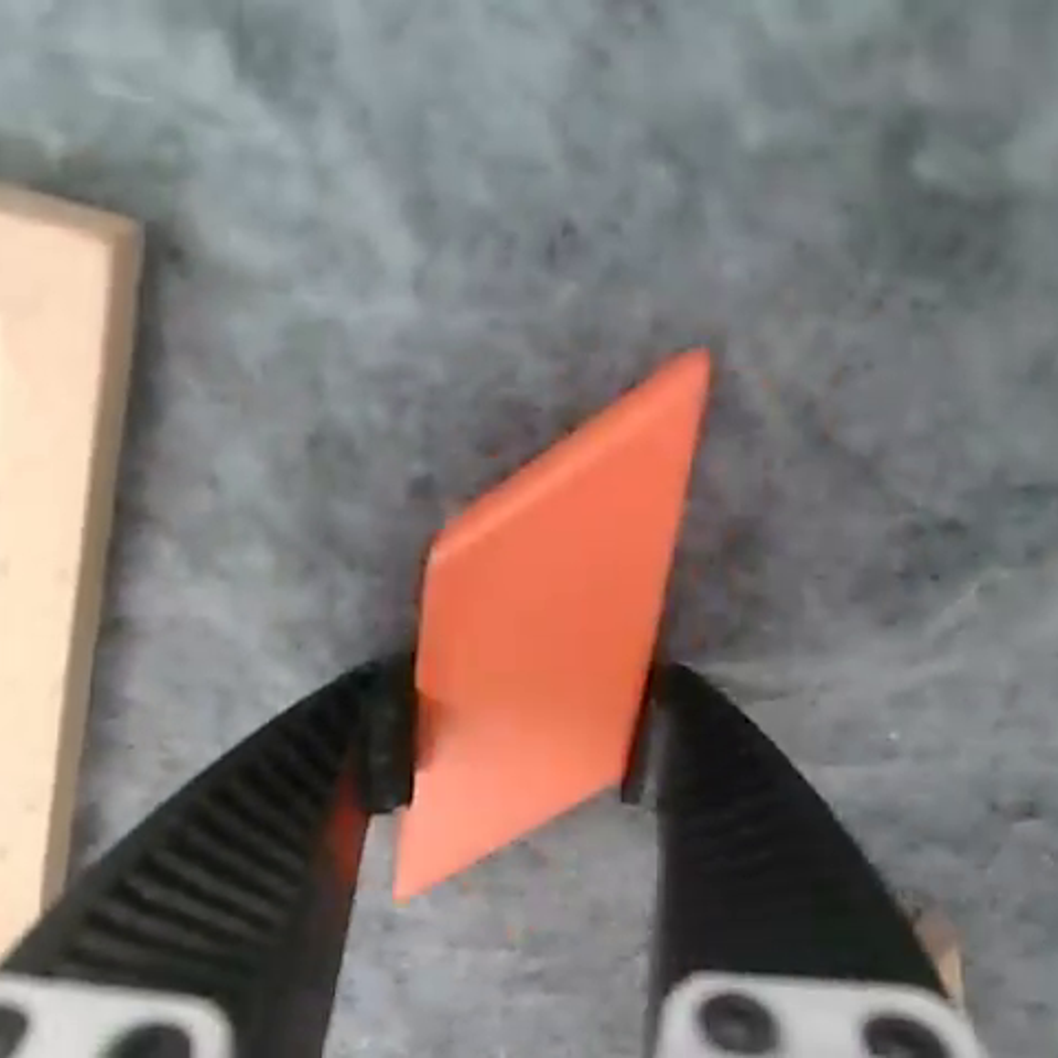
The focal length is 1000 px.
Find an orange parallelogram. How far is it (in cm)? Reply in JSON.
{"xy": [545, 638], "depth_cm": 11.5}
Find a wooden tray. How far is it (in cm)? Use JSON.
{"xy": [54, 596], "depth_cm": 11.6}
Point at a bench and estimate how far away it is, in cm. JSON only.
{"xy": [878, 265], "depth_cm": 10.4}
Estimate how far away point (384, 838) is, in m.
0.142
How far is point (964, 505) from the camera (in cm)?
11.5
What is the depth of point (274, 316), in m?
0.110
